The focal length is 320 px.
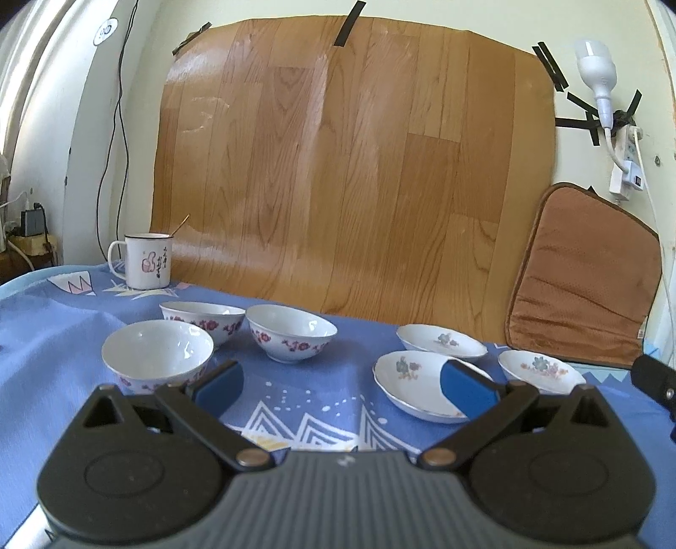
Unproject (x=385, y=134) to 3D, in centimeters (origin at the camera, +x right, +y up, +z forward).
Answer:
(6.4, 25.4, 47.0)

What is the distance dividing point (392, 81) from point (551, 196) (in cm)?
33.4

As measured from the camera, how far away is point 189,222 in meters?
0.555

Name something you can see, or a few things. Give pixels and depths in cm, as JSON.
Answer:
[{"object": "brown cushion", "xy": [588, 279], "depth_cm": 44.6}, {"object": "white enamel mug", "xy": [145, 262], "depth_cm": 42.1}, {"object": "wood-pattern sheet", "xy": [350, 169], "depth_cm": 49.3}]

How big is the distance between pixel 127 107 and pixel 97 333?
0.586m

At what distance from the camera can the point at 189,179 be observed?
1.746 ft

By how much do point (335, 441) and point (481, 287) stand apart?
0.402 m

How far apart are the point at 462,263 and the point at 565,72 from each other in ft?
1.499

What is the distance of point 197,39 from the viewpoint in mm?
453

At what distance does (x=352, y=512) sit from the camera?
4.4 centimetres

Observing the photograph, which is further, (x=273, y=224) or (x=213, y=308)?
(x=273, y=224)

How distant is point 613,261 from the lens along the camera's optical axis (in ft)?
1.407

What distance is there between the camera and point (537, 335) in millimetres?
464

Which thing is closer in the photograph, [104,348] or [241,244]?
[104,348]

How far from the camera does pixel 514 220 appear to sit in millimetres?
469

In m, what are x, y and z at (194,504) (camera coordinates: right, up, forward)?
(-0.027, -0.038, 0.041)

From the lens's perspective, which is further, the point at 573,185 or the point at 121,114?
the point at 121,114

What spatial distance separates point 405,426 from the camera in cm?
22.3
